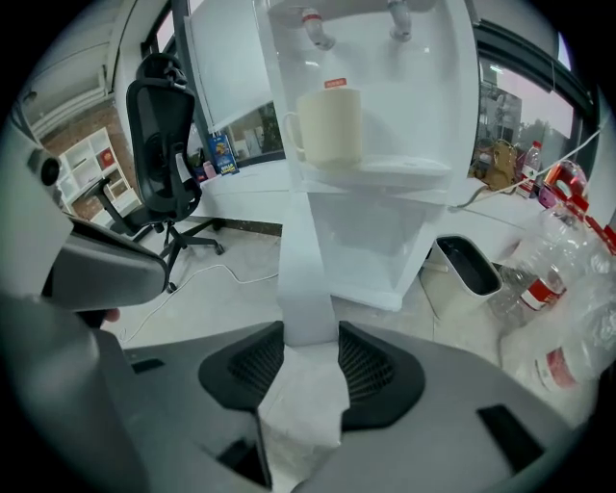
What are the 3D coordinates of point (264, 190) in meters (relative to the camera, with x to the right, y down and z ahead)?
(-0.231, -0.297, 0.669)

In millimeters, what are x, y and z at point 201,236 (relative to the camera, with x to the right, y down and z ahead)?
(-941, -120, 1078)

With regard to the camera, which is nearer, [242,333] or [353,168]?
[242,333]

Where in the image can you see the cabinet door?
[306, 255]

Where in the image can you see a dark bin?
(469, 268)

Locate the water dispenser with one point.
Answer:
[423, 125]

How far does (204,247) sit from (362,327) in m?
1.175

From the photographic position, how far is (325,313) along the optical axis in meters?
0.111

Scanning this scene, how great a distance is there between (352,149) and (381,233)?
0.346 metres

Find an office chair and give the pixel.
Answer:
[165,134]

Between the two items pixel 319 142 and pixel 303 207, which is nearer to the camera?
pixel 319 142

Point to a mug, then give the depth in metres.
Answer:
(327, 126), 0.136 metres

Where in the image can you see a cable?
[218, 266]

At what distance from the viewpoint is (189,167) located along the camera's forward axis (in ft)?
2.067

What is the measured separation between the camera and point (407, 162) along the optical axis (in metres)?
0.162

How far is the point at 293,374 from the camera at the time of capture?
0.351 meters

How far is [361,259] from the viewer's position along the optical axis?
51.9cm

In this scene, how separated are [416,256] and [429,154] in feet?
0.733

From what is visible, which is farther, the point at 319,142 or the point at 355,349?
the point at 319,142

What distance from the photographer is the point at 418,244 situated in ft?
0.909

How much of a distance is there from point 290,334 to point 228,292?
64.6cm

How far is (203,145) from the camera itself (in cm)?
88.4

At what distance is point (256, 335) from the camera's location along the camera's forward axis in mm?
78
